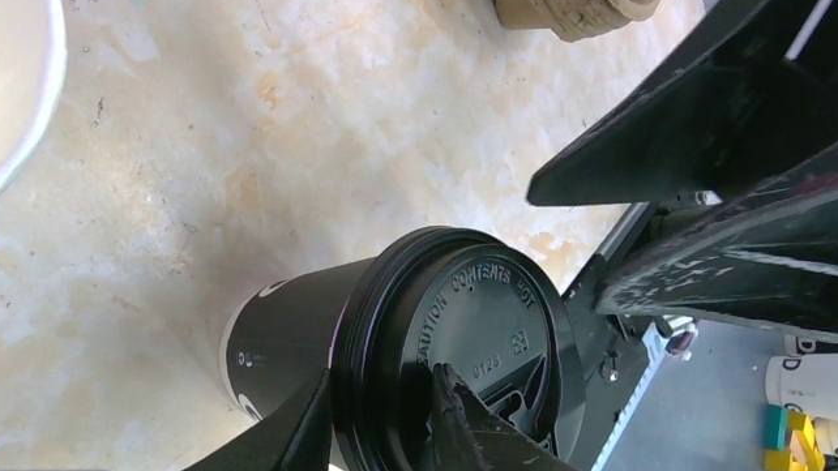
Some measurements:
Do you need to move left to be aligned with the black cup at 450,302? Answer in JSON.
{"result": false}
